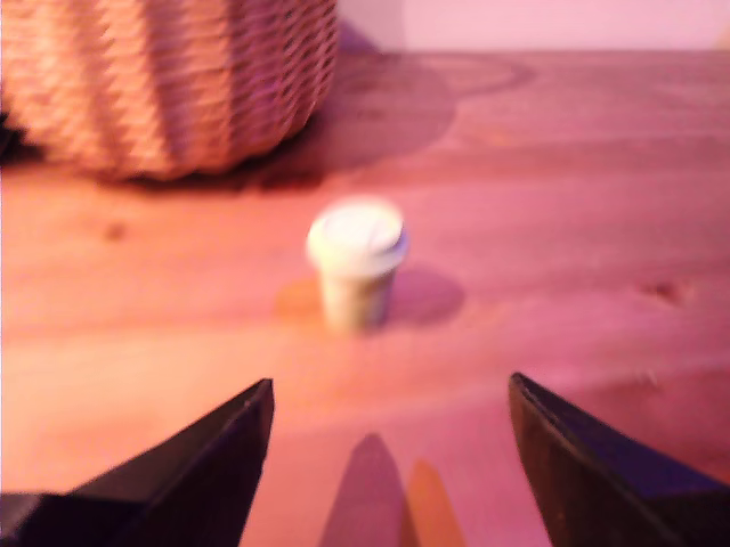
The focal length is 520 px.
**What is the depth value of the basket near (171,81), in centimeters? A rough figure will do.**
23 cm.

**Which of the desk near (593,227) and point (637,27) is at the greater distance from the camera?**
Point (637,27).

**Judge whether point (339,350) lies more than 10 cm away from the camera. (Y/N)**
Y.

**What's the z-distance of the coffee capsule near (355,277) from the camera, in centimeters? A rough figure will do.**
18 cm.

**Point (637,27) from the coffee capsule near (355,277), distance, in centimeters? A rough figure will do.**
46 cm.

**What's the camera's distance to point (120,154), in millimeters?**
246 mm.

